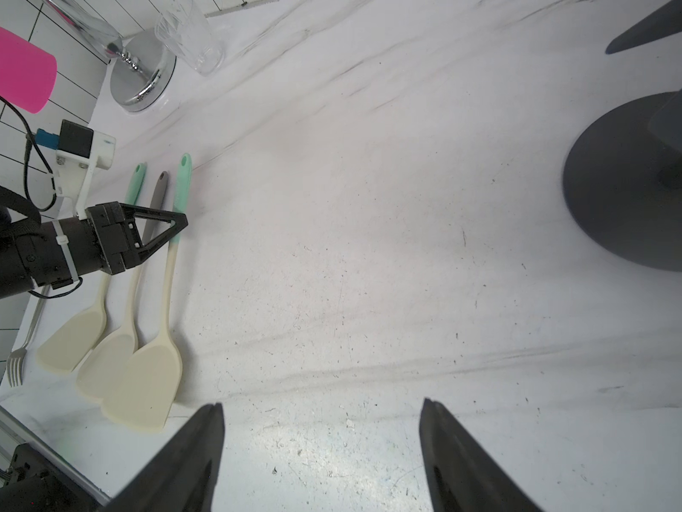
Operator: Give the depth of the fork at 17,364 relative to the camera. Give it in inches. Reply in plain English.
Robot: Looks like 18.0 inches.
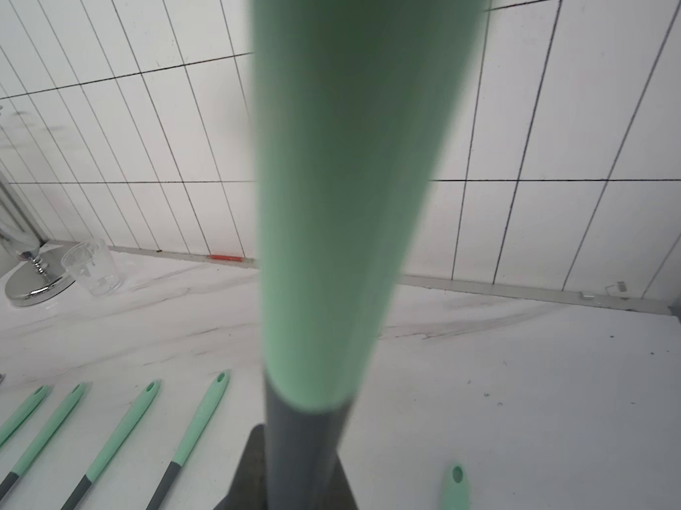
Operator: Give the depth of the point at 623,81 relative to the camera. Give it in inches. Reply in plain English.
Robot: Looks like 13.2 inches.
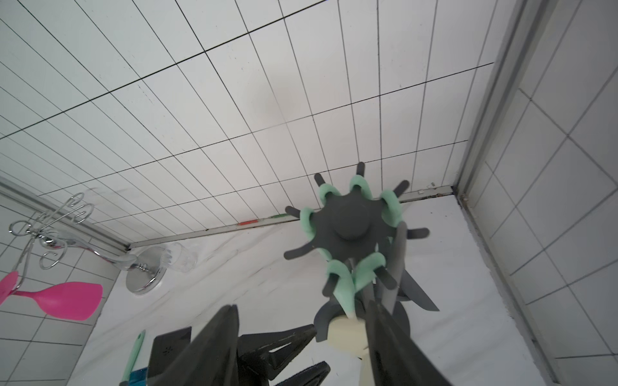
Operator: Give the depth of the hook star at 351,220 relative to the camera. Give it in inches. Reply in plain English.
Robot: Looks like 6.1 inches.
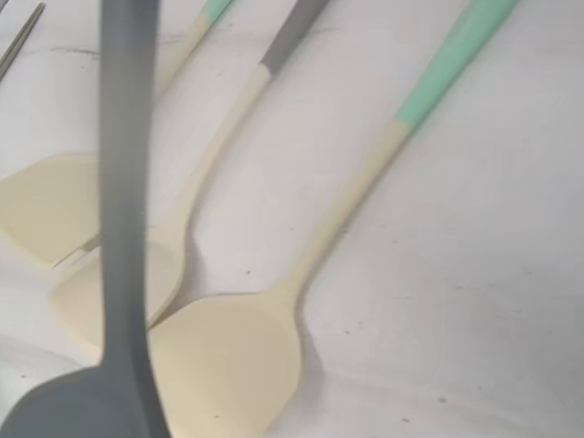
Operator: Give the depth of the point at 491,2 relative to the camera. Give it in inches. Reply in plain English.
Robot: Looks like 13.9 inches.
